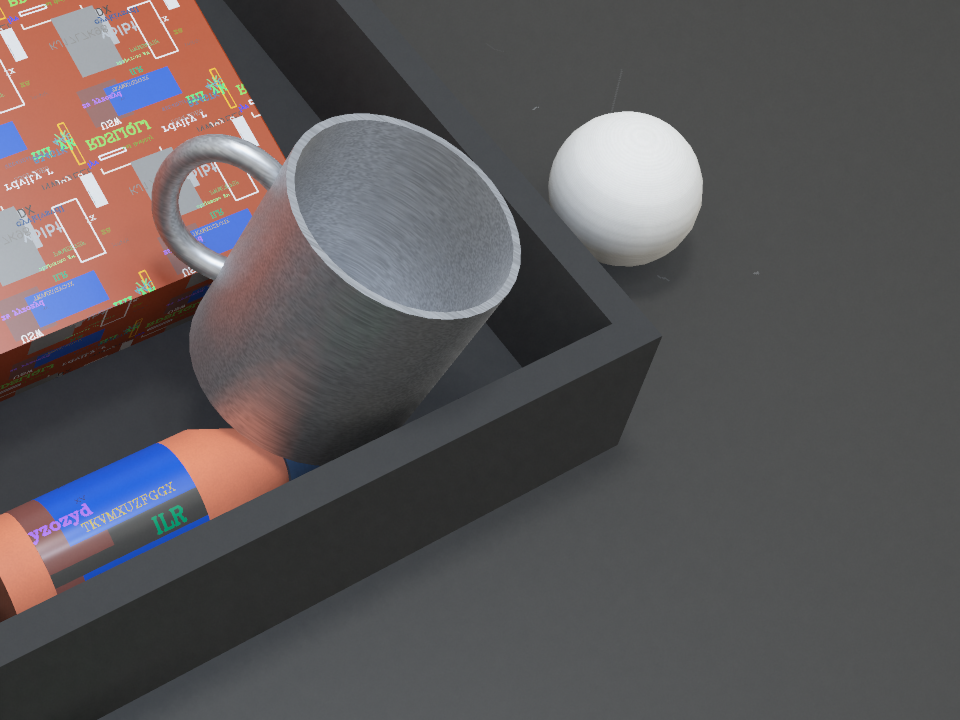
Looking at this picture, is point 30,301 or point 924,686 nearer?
point 30,301

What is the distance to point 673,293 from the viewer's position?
0.801 m

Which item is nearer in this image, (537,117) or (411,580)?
(411,580)

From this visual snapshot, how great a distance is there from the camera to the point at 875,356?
799 millimetres

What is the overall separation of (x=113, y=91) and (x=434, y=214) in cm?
13.6

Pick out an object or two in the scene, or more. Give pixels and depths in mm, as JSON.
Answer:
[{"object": "ball", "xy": [626, 187], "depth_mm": 753}, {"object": "mug", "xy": [308, 319], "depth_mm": 612}]

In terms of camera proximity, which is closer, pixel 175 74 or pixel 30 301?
pixel 30 301

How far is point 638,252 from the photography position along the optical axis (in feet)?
2.526

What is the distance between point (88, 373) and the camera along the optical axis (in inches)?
28.37

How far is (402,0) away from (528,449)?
0.288m

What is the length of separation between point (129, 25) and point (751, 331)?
29.4 cm

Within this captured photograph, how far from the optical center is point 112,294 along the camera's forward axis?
0.673 meters

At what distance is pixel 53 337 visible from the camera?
0.666 metres

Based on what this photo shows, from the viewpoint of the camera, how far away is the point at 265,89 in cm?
82.8

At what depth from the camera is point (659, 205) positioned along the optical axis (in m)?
0.757

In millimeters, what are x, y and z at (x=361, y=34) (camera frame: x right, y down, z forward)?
(-49, -136, 759)

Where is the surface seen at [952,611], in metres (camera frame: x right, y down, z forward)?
(0.189, 0.100, 0.726)

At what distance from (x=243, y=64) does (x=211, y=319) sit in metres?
0.217
